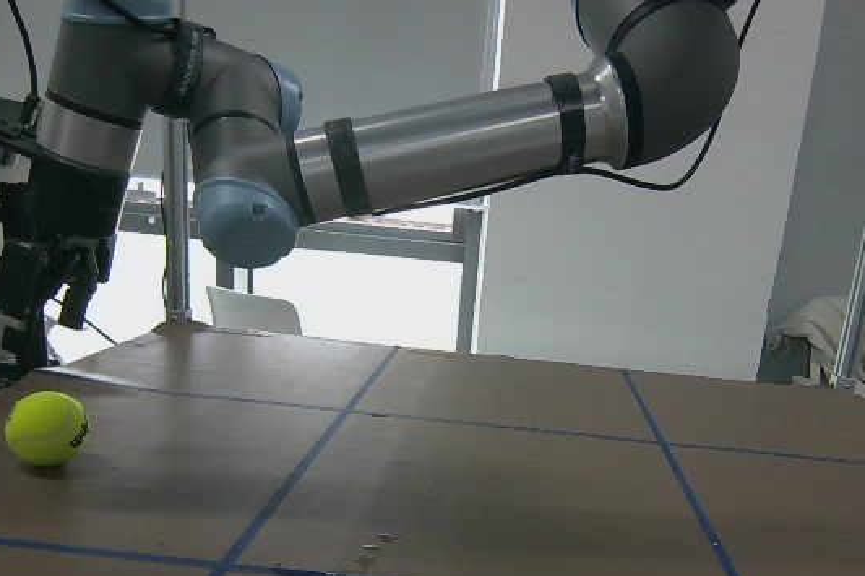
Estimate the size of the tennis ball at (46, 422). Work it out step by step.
Physical span ~ 6.7 cm
Edges: (46, 391), (46, 464)
Apparent span = 464 - 391 = 73 px
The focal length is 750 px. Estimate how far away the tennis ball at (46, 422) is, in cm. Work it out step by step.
Depth = focal length * physical span / apparent span = 750 * 6.7 / 73 = 68.8 cm
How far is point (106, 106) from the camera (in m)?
0.590
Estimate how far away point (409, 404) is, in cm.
99.6
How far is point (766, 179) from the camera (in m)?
2.366
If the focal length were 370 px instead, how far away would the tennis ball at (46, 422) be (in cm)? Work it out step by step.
Depth = focal length * physical span / apparent span = 370 * 6.7 / 73 = 34.0 cm
